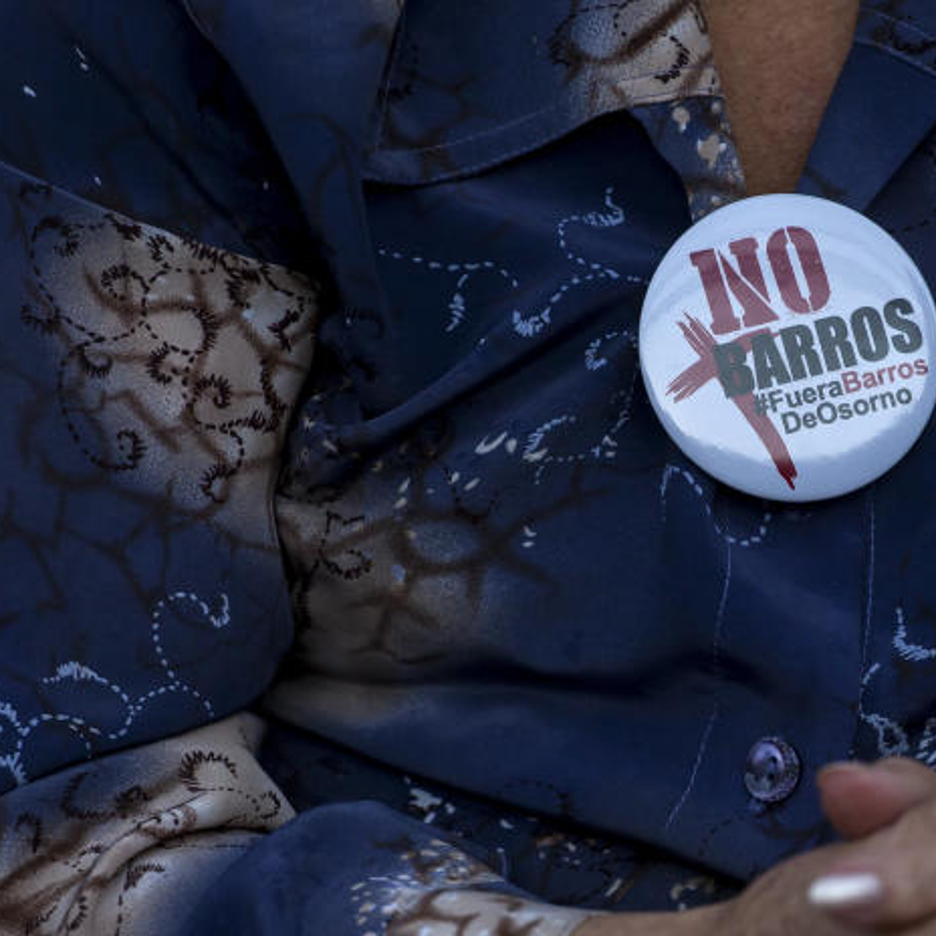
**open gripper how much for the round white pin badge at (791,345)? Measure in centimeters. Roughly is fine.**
~6 centimeters

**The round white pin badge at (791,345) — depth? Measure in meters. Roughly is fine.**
~0.66 meters

